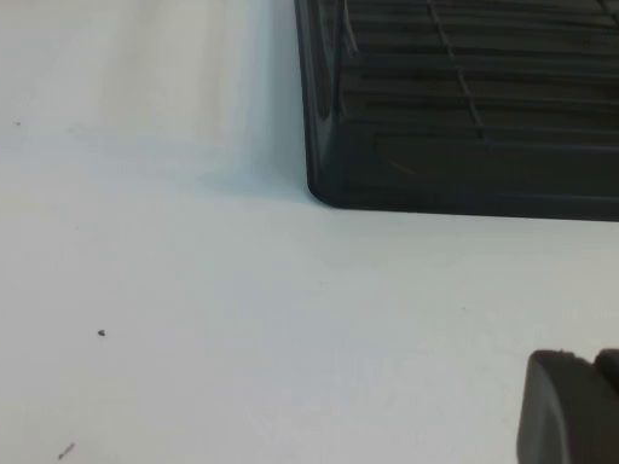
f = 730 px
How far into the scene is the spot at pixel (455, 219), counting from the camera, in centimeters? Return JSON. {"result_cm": 36.9}
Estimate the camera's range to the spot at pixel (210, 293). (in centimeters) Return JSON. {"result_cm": 31.8}
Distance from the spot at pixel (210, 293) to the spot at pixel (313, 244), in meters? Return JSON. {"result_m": 0.057}
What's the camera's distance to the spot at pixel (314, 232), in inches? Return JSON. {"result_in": 13.9}
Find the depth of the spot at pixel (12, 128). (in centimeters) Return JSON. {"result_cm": 40.4}
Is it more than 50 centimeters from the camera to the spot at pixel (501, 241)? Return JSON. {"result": false}
